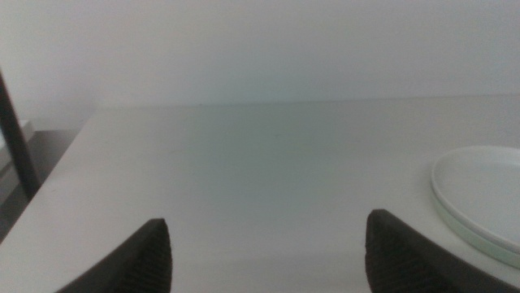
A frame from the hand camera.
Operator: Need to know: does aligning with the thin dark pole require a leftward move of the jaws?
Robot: yep
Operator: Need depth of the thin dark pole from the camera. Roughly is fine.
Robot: 399 millimeters
